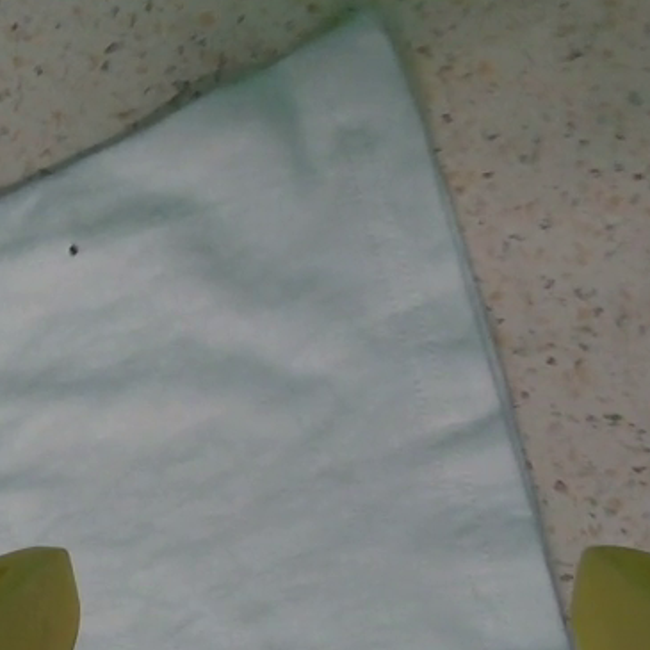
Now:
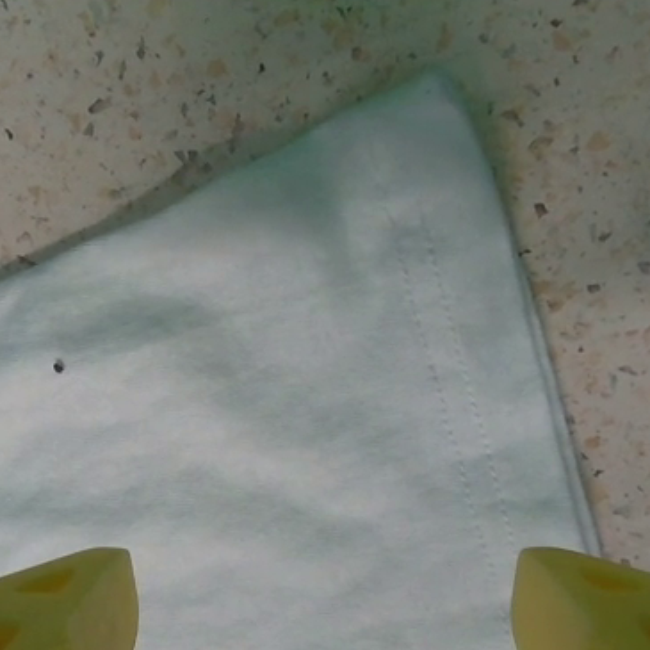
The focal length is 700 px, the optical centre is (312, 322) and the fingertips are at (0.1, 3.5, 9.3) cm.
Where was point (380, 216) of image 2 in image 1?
[329, 123]
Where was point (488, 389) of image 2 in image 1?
[415, 252]
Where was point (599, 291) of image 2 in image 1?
[491, 177]
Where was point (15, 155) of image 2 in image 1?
[41, 88]
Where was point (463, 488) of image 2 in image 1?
[399, 336]
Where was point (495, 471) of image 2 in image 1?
[423, 319]
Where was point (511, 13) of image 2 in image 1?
out of view
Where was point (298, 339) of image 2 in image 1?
[268, 221]
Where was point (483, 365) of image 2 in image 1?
[410, 233]
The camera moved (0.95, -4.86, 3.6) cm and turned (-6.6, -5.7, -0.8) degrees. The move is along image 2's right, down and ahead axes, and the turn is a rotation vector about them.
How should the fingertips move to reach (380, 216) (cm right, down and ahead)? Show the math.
Match in image 1: (329, 123)
Lens distortion: small
Corrected for the turn = (329, 123) rotated by (6.6, 5.7, 0.8) degrees = (405, 31)
Disparity in y = 31 - 216 = -185 px
Pixels from centre = 31 - 322 = -291 px
Depth = (focal length * move down - pixels from centre * move ahead) / disparity = (700 * (-4.86) - (-291) * 3.6) / (-185) = (-3402 - (-1047.6)) / (-185) = -2354.4 / (-185) = 12.7 cm
Right of the camera = (x - centre x) * depth / focal length = (380 - 312) * 12.7 / 700 = 1.2 cm
Down from the camera = (y - centre y) * depth / focal length = (216 - 322) * 12.7 / 700 = -1.9 cm
Offset = (right, down, depth) - fingertips = (1.2, -1.9, 12.7) - (0.1, 3.5, 9.3) = (1.1, -5.4, 3.4) cm
Is that point where the fingertips would close? no
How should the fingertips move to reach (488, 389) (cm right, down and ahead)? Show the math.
Match in image 1: (415, 252)
Lens distortion: small
Corrected for the turn = (415, 252) rotated by (6.6, 5.7, 0.8) degrees = (492, 169)
Disparity in y = 169 - 389 = -220 px
Pixels from centre = 169 - 322 = -153 px
Depth = (focal length * move down - pixels from centre * move ahead) / disparity = (700 * (-4.86) - (-153) * 3.6) / (-220) = (-3402 - (-550.8)) / (-220) = -2851.2 / (-220) = 13.0 cm
Right of the camera = (x - centre x) * depth / focal length = (488 - 312) * 13.0 / 700 = 3.3 cm
Down from the camera = (y - centre y) * depth / focal length = (389 - 322) * 13.0 / 700 = 1.2 cm
Offset = (right, down, depth) - fingertips = (3.3, 1.2, 13.0) - (0.1, 3.5, 9.3) = (3.2, -2.3, 3.7) cm
Is that point where the fingertips would close? no
